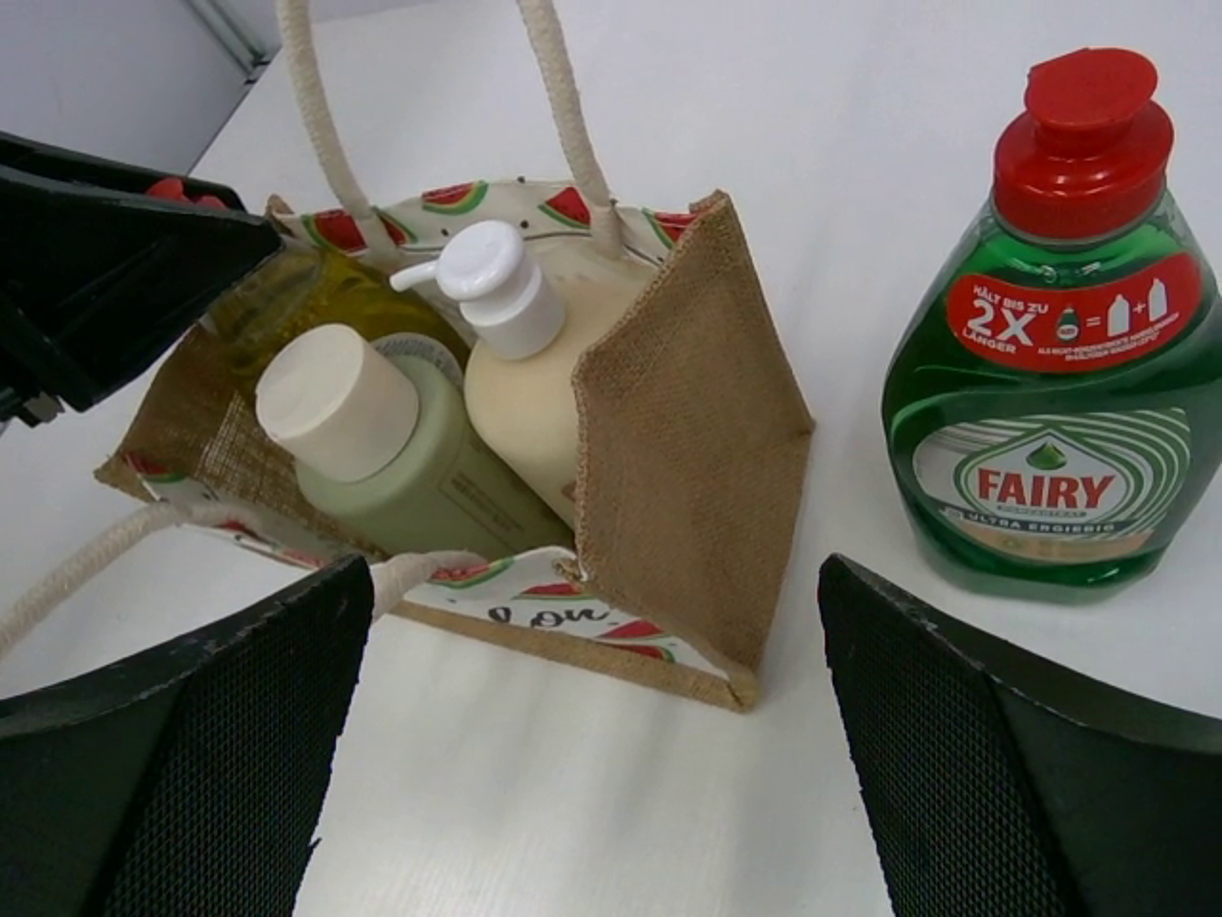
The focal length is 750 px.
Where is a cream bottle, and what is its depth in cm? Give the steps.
Position in the image: (384, 444)
Opposite edges: (334, 519), (465, 414)
Size in pixels = sqrt((465 - 334)**2 + (519 - 414)**2) = 168 px
Actual size ~ 6.1 cm
Depth = focal length * actual size / size in pixels = 750 * 6.1 / 168 = 27.2 cm
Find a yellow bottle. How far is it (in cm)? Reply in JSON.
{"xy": [308, 287], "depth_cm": 29.6}
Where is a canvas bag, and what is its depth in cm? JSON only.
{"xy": [694, 411], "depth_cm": 26.8}
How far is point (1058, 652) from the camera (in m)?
0.273
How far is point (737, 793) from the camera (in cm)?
29.0
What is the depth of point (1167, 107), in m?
0.366
